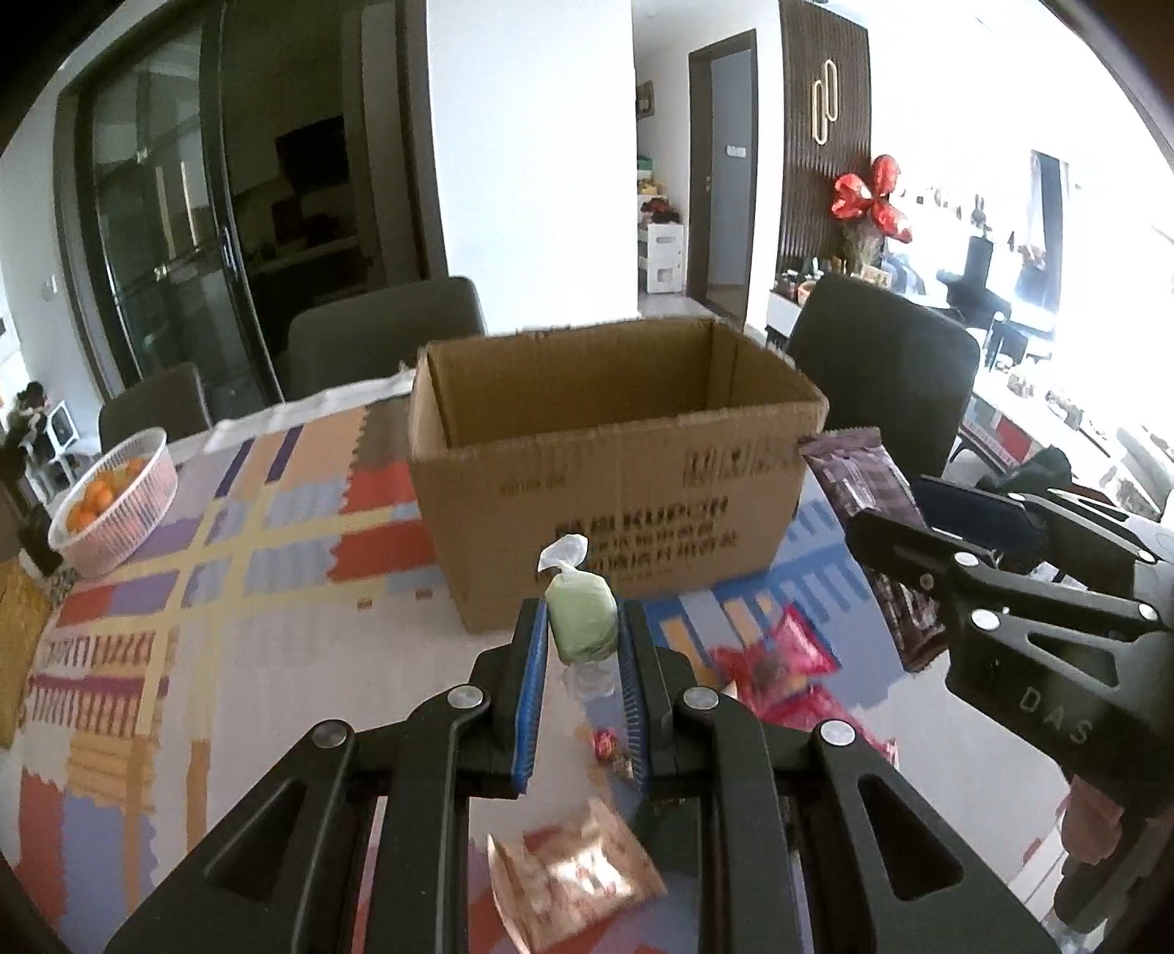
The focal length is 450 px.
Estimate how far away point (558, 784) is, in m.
0.215
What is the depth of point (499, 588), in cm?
26.2
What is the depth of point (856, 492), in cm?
14.0
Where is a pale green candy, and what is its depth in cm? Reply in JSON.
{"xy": [585, 617], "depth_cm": 11.6}
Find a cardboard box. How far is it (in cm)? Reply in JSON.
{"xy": [654, 439], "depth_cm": 21.2}
